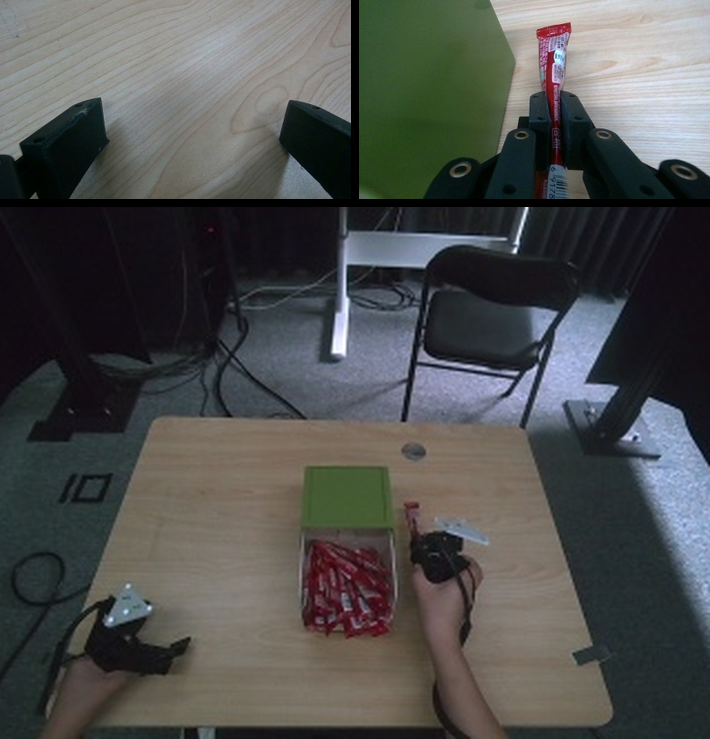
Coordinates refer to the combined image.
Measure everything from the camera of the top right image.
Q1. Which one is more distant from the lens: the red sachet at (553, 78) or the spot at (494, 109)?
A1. the spot at (494, 109)

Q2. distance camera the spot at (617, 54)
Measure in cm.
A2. 16.9 centimeters

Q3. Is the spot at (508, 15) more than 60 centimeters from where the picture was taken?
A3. no

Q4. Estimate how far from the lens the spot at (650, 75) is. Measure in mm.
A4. 149 millimeters

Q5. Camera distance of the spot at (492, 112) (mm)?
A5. 139 millimeters

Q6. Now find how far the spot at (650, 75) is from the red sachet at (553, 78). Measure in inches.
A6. 3.6 inches

